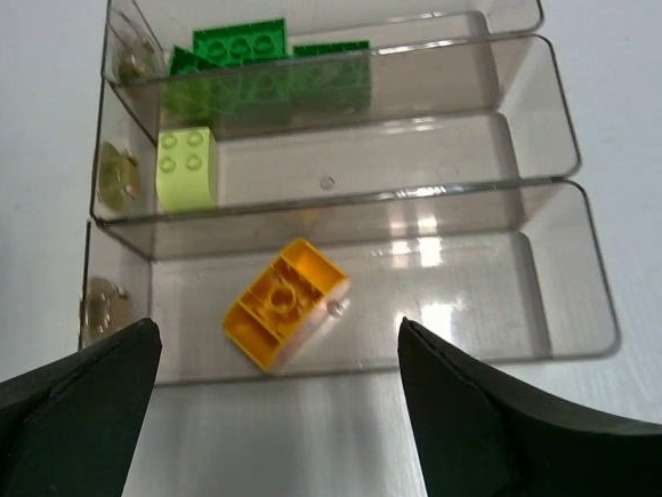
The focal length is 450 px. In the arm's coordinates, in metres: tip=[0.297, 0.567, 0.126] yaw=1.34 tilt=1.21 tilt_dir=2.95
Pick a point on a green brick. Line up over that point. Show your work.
Green brick: pixel (252, 42)
Where the gripper would land: (304, 370)
Gap right in the picture ≈ -0.032 m
Gap up in the picture ≈ 0.209 m
Picture right, in the arm's axes = (cos(yaw), sin(yaw)) = (cos(1.34), sin(1.34)) = (0.229, 0.973)
Picture up, in the arm's axes = (-sin(yaw), cos(yaw)) = (-0.973, 0.229)
Move = gap right * picture right + gap up * picture up = -0.032 * (0.229, 0.973) + 0.209 * (-0.973, 0.229) = (-0.211, 0.017) m
Target = tip + move = (0.297, 0.567) + (-0.211, 0.017) = (0.086, 0.584) m
Length of the move = sqrt((-0.211)^2 + 0.017^2) = 0.212 m
Lined up already (within 0.02 m)? 0.212 >= 0.02, so no
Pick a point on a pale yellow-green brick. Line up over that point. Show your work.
Pale yellow-green brick: pixel (186, 179)
Where the gripper would land: (304, 370)
Gap right in the picture ≈ -0.067 m
Gap up in the picture ≈ 0.106 m
Picture right, in the arm's axes = (cos(yaw), sin(yaw)) = (cos(1.34), sin(1.34)) = (0.229, 0.973)
Picture up, in the arm's axes = (-sin(yaw), cos(yaw)) = (-0.973, 0.229)
Move = gap right * picture right + gap up * picture up = -0.067 * (0.229, 0.973) + 0.106 * (-0.973, 0.229) = (-0.118, -0.041) m
Target = tip + move = (0.297, 0.567) + (-0.118, -0.041) = (0.179, 0.526) m
Length of the move = sqrt((-0.118)^2 + (-0.041)^2) = 0.125 m
Lined up already (within 0.02 m)? 0.125 >= 0.02, so no
